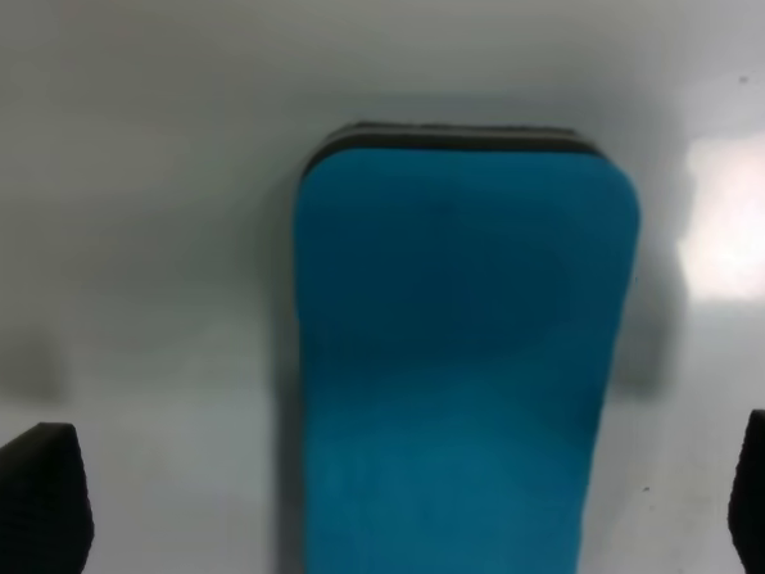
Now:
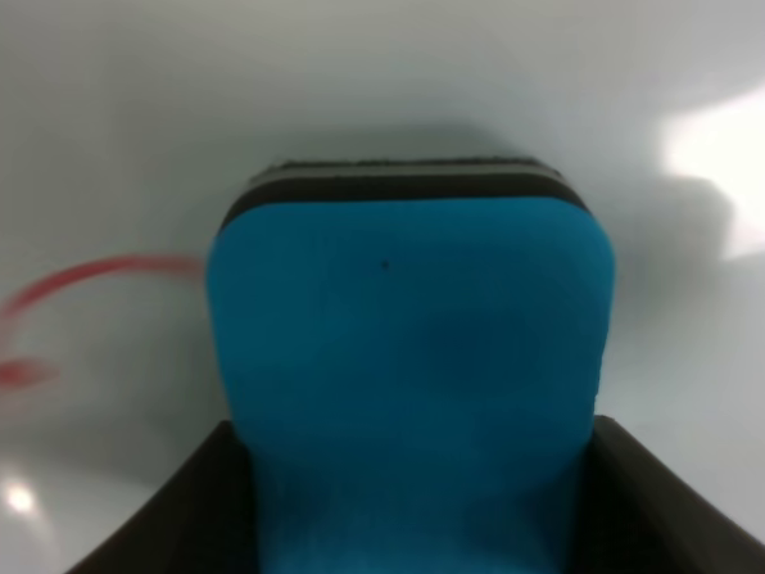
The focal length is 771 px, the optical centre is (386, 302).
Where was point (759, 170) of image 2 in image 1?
out of view
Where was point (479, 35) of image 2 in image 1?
out of view
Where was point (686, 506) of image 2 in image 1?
on the gripper
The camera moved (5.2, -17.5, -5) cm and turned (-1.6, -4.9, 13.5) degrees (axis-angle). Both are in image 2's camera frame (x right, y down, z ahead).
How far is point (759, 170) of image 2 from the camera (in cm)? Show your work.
Same point in image 1: out of view, so can't triangulate
Depth by eye: about 12.6 cm
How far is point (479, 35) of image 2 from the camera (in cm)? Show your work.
Same point in image 1: out of view, so can't triangulate
Depth by eye: about 11.6 cm
